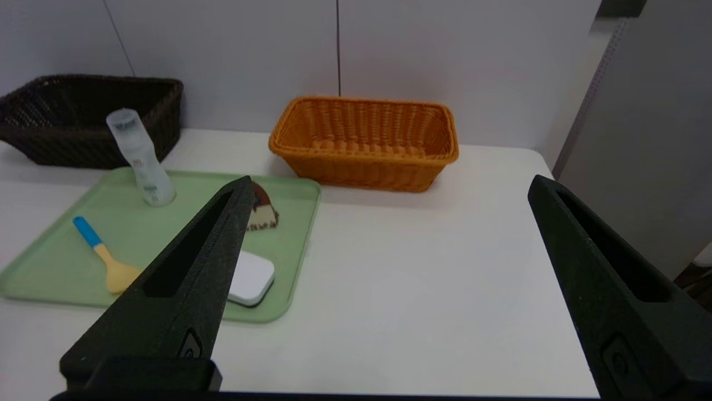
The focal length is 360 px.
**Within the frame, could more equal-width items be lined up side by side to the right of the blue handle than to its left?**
yes

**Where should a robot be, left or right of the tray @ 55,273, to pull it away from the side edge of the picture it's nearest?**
right

